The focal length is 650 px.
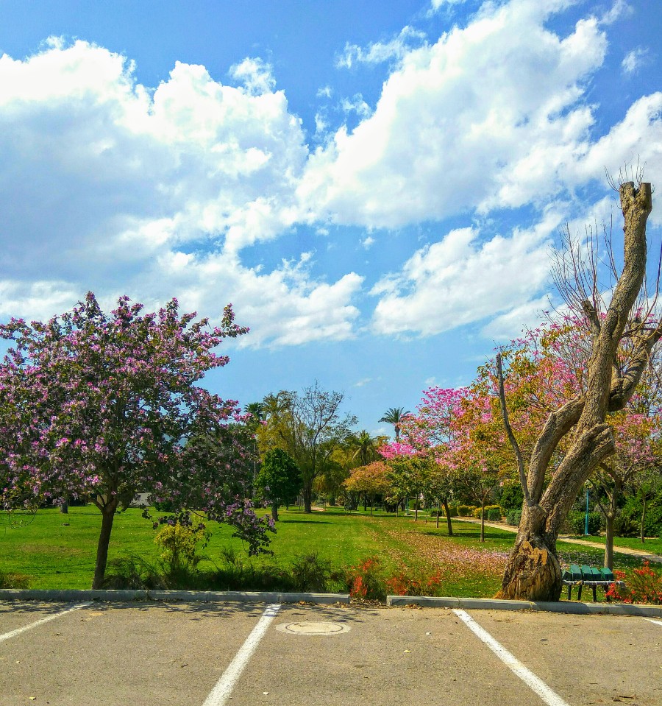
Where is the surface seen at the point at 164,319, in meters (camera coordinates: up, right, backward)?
(0.56, -2.75, -10.81)

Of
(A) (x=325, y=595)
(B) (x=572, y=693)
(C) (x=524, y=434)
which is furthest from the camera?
(C) (x=524, y=434)

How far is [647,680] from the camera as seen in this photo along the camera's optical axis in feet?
19.8

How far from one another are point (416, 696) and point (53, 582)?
10.4m

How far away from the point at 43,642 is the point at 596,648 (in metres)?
6.02

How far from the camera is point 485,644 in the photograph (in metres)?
7.23

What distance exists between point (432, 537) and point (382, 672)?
25.1 meters

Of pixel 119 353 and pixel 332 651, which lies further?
pixel 119 353

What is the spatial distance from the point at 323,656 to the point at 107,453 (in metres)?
4.44

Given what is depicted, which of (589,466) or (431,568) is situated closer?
(589,466)

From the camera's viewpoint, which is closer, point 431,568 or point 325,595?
point 325,595

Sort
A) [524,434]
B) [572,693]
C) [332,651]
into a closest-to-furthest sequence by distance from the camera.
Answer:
[572,693] < [332,651] < [524,434]

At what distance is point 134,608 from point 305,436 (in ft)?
161

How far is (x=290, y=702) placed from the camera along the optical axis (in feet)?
17.2

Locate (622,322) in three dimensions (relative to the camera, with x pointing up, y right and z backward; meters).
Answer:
(0.50, 4.68, -10.50)

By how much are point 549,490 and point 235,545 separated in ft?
52.6

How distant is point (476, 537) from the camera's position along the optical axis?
30734mm

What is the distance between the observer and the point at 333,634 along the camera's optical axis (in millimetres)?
7551

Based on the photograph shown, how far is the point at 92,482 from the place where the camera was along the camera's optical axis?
9195 millimetres

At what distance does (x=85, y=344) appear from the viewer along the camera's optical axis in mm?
9992

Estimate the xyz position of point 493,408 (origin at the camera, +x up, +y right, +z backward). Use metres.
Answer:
(-1.39, 4.04, -16.23)

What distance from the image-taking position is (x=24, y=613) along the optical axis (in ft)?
27.7

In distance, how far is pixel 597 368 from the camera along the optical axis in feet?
34.4
